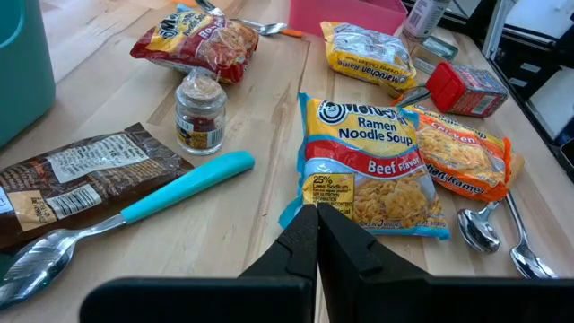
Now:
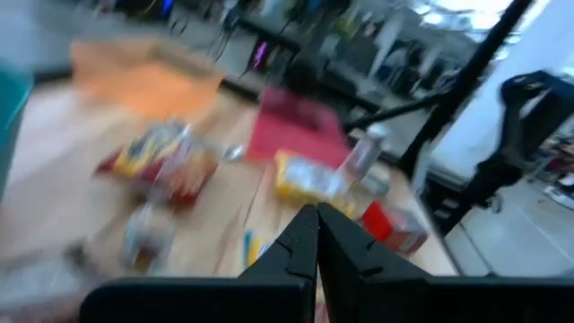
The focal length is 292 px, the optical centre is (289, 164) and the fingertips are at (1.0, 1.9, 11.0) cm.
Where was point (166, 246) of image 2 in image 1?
[219, 119]
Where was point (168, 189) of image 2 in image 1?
[210, 67]
